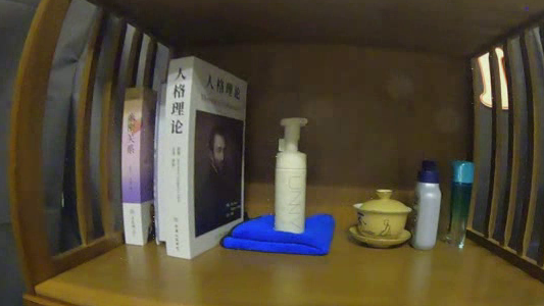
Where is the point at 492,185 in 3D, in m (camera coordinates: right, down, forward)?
(0.321, 0.037, 0.413)

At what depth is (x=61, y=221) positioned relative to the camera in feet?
2.486

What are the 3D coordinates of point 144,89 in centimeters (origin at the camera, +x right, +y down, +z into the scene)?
(-16.5, -10.2, 41.2)

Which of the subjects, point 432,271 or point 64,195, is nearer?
point 432,271

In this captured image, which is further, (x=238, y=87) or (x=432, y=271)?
(x=238, y=87)

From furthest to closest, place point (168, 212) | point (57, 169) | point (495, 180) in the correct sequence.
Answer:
1. point (57, 169)
2. point (495, 180)
3. point (168, 212)

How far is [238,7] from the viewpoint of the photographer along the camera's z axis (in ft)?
1.348

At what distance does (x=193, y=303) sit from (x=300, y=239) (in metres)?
0.182

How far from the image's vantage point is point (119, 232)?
40.0 centimetres

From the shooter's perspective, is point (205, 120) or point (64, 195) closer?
point (205, 120)

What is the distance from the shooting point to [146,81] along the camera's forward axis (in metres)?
0.467

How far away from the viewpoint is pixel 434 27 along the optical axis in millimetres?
409

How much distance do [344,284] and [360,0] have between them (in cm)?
37.6

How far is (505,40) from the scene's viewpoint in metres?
0.377

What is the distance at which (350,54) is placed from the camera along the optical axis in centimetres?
54.3

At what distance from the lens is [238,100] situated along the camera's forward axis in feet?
1.589

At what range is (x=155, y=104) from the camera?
43.2 cm

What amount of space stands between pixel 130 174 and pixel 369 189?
1.213 ft

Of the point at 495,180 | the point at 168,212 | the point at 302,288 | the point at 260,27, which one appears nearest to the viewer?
the point at 302,288

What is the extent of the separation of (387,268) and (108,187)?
35.2 cm

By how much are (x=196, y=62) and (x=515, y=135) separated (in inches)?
16.29

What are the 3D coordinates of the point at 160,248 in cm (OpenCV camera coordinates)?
(-14.4, 13.3, 39.2)

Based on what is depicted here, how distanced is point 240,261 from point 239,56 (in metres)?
0.395
